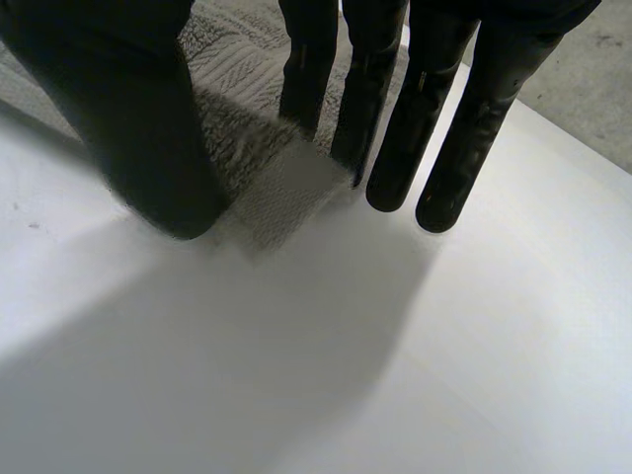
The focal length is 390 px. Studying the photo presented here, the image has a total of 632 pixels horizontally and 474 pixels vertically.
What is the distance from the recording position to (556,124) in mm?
537

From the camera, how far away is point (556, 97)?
524mm

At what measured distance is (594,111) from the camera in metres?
0.509

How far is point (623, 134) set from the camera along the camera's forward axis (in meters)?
0.503

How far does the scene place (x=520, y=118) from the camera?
0.465m

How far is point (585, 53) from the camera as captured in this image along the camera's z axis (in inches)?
19.30

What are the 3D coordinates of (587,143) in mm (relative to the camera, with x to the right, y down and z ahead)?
(376, -123, 527)

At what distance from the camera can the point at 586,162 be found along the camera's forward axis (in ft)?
1.433

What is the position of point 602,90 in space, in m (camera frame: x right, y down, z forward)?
(0.374, -0.185, 0.496)

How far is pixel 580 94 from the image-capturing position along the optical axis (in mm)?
510

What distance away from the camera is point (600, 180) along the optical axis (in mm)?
412

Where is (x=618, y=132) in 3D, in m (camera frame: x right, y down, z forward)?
(0.401, -0.132, 0.505)
